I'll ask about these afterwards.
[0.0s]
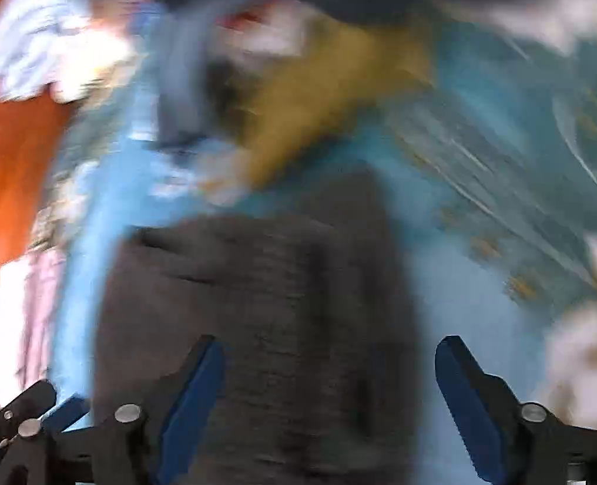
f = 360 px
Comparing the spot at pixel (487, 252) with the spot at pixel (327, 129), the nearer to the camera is the spot at pixel (487, 252).
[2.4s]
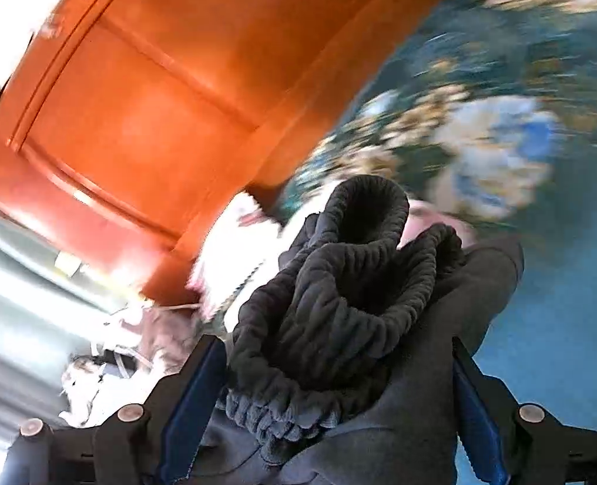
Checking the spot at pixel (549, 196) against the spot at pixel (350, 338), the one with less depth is the spot at pixel (350, 338).
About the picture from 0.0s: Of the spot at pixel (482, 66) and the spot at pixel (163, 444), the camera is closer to the spot at pixel (163, 444).
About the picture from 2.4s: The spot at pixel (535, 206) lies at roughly 13.8 in from the camera.
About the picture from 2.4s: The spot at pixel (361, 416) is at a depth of 4.2 in.
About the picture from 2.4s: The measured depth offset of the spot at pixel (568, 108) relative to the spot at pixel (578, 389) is 5.0 in.
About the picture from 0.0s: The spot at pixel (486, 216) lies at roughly 7.1 in from the camera.
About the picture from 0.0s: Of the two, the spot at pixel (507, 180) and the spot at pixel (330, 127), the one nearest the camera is the spot at pixel (507, 180).
